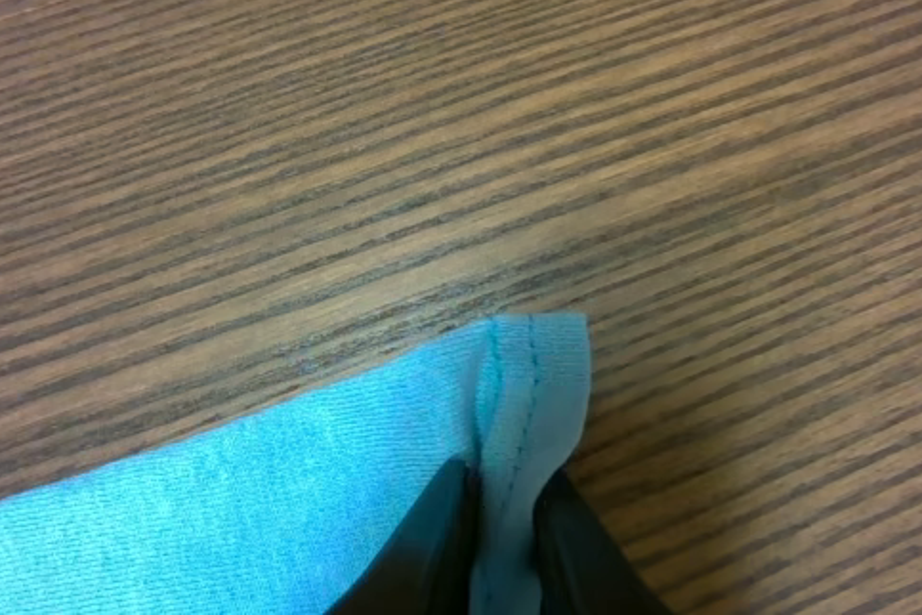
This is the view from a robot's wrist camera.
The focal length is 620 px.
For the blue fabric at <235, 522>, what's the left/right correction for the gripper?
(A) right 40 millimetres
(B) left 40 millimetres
B
